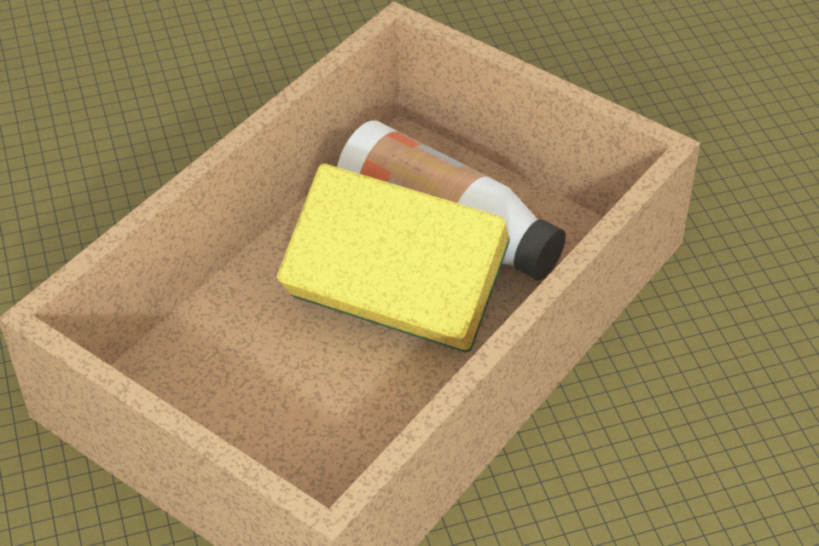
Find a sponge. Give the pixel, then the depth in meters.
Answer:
(395, 257), 0.745 meters

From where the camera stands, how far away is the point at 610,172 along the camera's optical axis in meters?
0.806

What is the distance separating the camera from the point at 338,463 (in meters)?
0.719

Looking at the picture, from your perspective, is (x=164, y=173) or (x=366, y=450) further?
(x=164, y=173)

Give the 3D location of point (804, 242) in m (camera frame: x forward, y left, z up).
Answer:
(0.821, -0.219, 0.017)

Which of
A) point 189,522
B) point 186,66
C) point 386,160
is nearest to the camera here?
point 189,522

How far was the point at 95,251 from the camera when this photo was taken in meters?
0.717

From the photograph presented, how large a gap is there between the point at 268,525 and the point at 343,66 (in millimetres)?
285

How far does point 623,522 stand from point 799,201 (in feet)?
0.807

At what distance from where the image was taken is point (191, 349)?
0.768m

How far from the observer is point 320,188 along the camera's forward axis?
760 mm

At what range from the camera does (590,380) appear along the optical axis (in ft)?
2.482

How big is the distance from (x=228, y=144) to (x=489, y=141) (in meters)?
0.164

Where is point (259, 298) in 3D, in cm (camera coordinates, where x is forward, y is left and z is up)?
(79.2, 8.0, -1.3)

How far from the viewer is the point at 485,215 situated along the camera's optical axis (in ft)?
2.440

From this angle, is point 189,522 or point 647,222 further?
point 647,222

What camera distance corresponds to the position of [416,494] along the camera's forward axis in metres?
0.660

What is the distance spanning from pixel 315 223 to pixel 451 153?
0.141m
